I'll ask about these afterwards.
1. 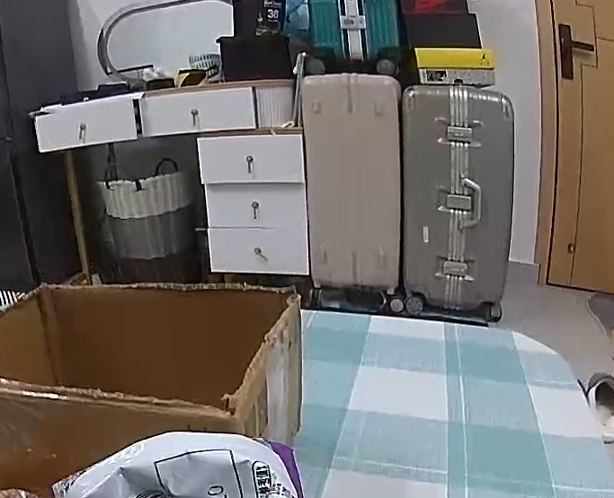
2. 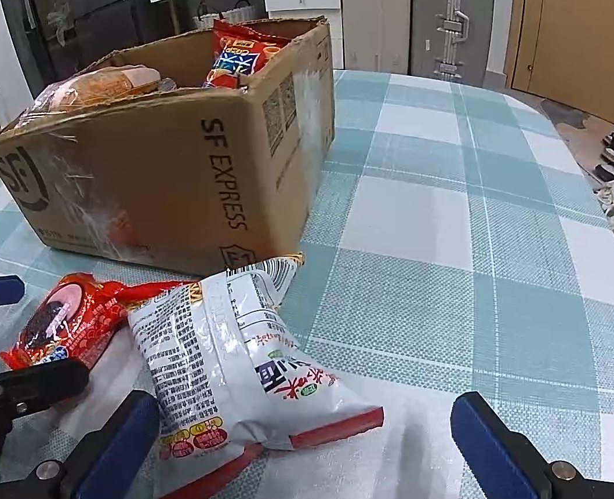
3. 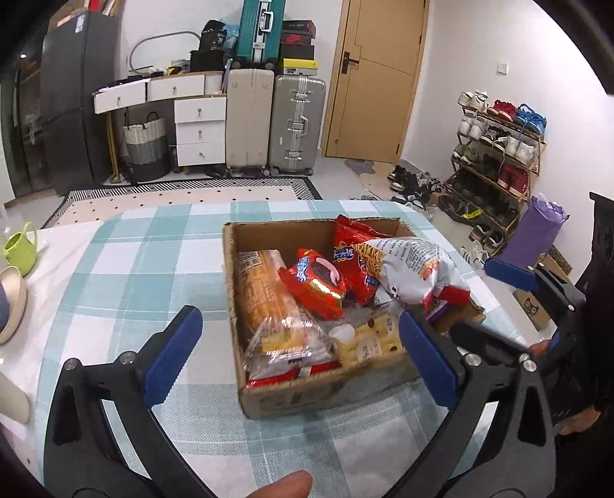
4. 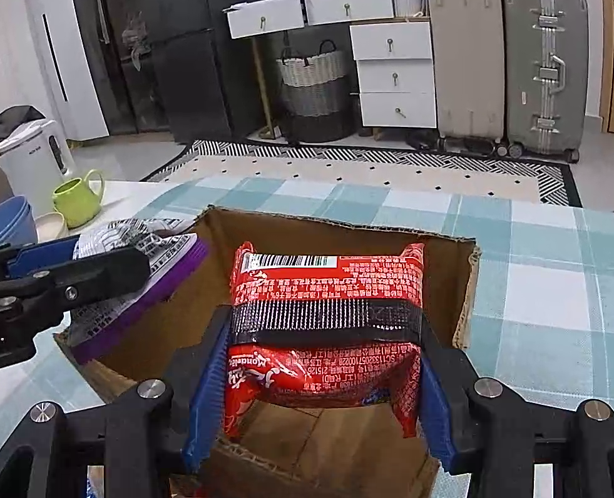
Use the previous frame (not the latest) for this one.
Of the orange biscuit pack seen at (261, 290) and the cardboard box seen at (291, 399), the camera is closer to the cardboard box.
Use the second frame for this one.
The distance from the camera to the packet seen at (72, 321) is 0.17 m.
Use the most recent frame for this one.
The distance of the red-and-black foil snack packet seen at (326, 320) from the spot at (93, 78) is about 3.97 m.
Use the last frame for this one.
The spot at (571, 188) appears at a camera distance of 1.30 m.
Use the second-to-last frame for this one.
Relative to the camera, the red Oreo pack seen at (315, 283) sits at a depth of 0.20 m.
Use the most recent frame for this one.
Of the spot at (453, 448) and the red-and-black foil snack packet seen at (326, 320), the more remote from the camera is the red-and-black foil snack packet seen at (326, 320).
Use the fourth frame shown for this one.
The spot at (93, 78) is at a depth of 3.05 m.
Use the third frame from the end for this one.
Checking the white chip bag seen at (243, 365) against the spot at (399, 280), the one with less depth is the white chip bag seen at (243, 365).
